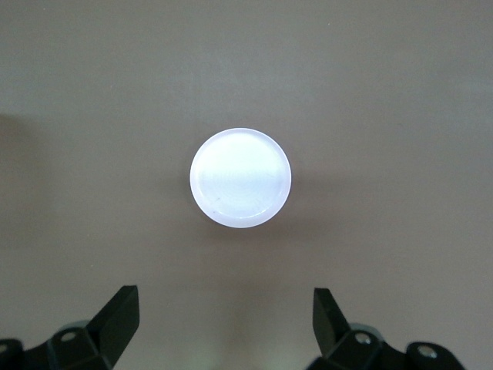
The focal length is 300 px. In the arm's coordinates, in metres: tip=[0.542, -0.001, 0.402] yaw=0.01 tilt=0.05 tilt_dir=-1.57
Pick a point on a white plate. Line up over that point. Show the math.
White plate: at (240, 171)
Where the gripper would land: (240, 182)
Error right in the picture: about 0.001 m
Error up in the picture: about 0.022 m
Picture right, in the arm's axes = (cos(yaw), sin(yaw)) = (cos(0.01), sin(0.01)) = (1.000, 0.010)
Picture up, in the arm's axes = (-sin(yaw), cos(yaw)) = (-0.010, 1.000)
Move = error right * picture right + error up * picture up = 0.001 * (1.000, 0.010) + 0.022 * (-0.010, 1.000) = (0.001, 0.022) m
Goal = tip + move = (0.542, -0.001) + (0.001, 0.022) = (0.543, 0.021) m
Length of the move = sqrt(0.001^2 + 0.022^2) = 0.022 m
Lined up before moving (within 0.02 m)? 0.022 >= 0.02, so no
